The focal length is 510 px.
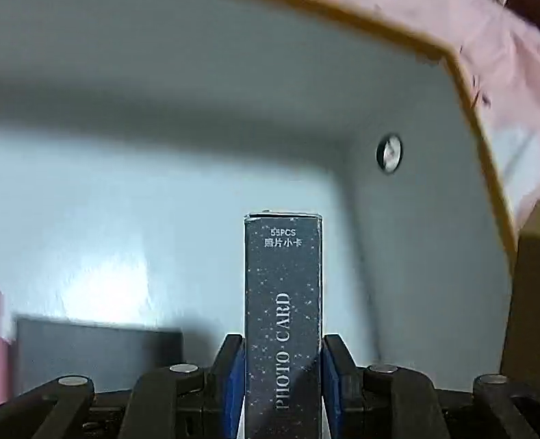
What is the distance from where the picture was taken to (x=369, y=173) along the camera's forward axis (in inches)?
13.07

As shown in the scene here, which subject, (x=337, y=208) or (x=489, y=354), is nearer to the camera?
(x=489, y=354)

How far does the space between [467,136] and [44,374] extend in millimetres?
236

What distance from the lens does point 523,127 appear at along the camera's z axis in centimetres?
42.2

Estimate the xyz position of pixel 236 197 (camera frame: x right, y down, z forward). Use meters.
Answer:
(-0.020, -0.013, 0.302)

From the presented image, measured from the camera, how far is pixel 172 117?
298 millimetres

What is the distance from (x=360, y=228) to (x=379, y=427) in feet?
0.81

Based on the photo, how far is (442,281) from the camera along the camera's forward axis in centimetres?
26.8

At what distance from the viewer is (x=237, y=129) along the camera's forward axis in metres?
0.32

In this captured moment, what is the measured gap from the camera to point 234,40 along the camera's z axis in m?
0.24

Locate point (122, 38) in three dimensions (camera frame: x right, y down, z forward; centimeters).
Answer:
(-7.3, -8.8, 23.1)

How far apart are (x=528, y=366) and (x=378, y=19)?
0.18m

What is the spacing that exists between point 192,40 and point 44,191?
10.8cm

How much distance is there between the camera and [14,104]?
0.827ft

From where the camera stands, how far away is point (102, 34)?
8.91 inches

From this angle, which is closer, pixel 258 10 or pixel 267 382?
pixel 267 382

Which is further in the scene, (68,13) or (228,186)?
(228,186)
